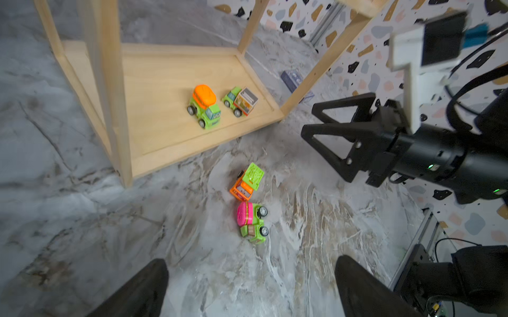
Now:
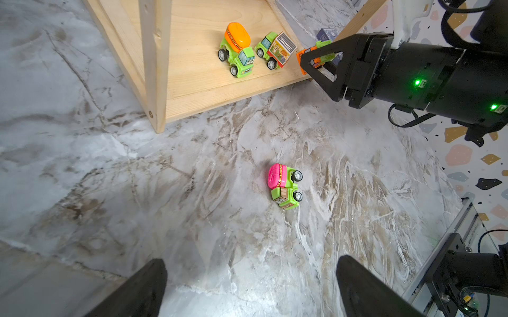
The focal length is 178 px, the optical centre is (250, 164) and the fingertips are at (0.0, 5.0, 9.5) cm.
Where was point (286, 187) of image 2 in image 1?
[252, 224]
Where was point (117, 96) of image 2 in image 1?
[88, 155]
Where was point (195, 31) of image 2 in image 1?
[164, 90]
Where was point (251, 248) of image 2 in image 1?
[223, 288]
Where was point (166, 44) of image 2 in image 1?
[123, 131]
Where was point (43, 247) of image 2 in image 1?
out of view
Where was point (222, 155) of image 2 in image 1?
[192, 199]
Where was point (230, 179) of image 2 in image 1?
[201, 221]
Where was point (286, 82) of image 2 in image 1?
[254, 129]
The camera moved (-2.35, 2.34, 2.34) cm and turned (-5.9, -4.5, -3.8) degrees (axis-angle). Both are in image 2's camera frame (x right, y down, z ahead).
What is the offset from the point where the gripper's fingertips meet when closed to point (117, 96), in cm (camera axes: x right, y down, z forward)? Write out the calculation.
Match in image 1: (88, 155)
Lens distortion: small, but non-square pixels can throw off triangulation
Depth by eye ≈ 18.3 cm
Right of the camera ≈ -13.7 cm
Down from the camera ≈ -6.6 cm
From the fingertips = (right, down, depth) - fingertips = (-13.7, -6.6, 18.3) - (0.0, 5.0, 9.5) = (-13.7, -11.6, 8.8) cm
If I closed now, would that point be between the fingertips? no
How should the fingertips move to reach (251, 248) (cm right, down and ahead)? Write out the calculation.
Match in image 1: (223, 288)
Lens distortion: small
Corrected for the turn = (223, 288) rotated by (5.9, 4.5, 3.8) degrees = (231, 260)
Parallax in x = 231 - 251 = -20 px
Pixels from centre = 231 - 250 = -19 px
Depth = (focal length × move right - pixels from centre × move ahead) / parallax = (178 × (-2.35) - (-19) × 2.34) / (-20) = (-418.3 - (-44.46)) / (-20) = -373.84 / (-20) = 18.7 cm
Right of the camera ≈ 0.1 cm
Down from the camera ≈ 8.2 cm
From the fingertips = (right, down, depth) - fingertips = (0.1, 8.2, 18.7) - (0.0, 5.0, 9.5) = (0.1, 3.2, 9.2) cm
If I closed now, would that point be between the fingertips? no
